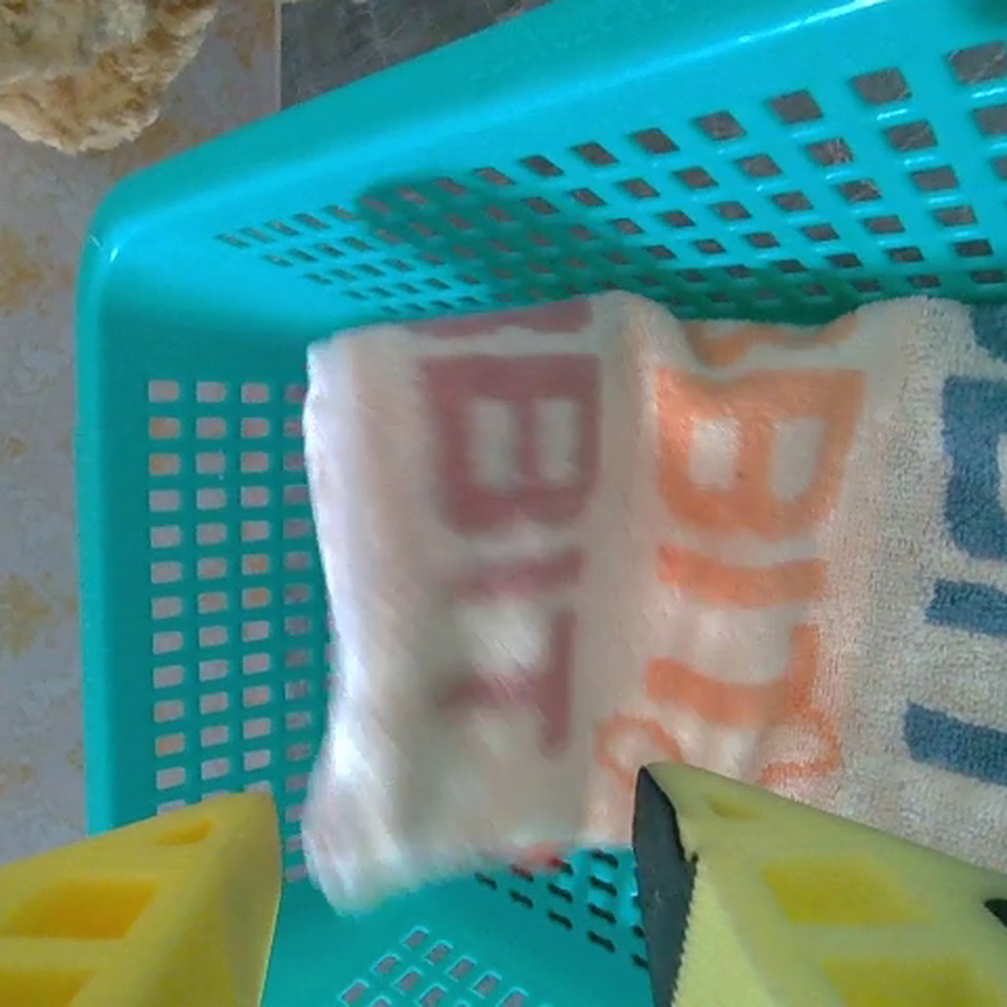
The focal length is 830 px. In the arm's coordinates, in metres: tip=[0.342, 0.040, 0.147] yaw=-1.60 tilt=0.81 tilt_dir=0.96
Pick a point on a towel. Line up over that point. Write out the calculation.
Towel: at (810, 565)
Where the gripper would land: (786, 654)
Error right in the image: about 0.004 m
Error up in the image: about 0.018 m
Image right, in the arm's axes = (cos(yaw), sin(yaw)) = (cos(-1.60), sin(-1.60)) = (-0.029, -1.000)
Image up, in the arm's axes = (-sin(yaw), cos(yaw)) = (1.000, -0.029)
Move = error right * image right + error up * image up = 0.004 * (-0.029, -1.000) + 0.018 * (1.000, -0.029) = (0.018, -0.005) m
New position = tip + move = (0.342, 0.040) + (0.018, -0.005) = (0.360, 0.035) m
Distance to move = sqrt(0.018^2 + (-0.005)^2) = 0.019 m
Lined up already (within 0.02 m)? 0.019 < 0.02, so yes
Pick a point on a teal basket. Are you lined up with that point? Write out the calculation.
Teal basket: at (754, 158)
Where the gripper would land: (786, 654)
Error right in the image: about 0.011 m (measured parallel to the ground, though from here the point appears left of the landing spot)
Error up in the image: about 0.085 m
Image right, in the arm's axes = (cos(yaw), sin(yaw)) = (cos(-1.60), sin(-1.60)) = (-0.029, -1.000)
Image up, in the arm's axes = (-sin(yaw), cos(yaw)) = (1.000, -0.029)
Move = error right * image right + error up * image up = 0.011 * (-0.029, -1.000) + 0.085 * (1.000, -0.029) = (0.085, -0.013) m
New position = tip + move = (0.342, 0.040) + (0.085, -0.013) = (0.427, 0.027) m
Distance to move = sqrt(0.085^2 + (-0.013)^2) = 0.086 m
Lined up (within 0.02 m)? 0.086 >= 0.02, so no
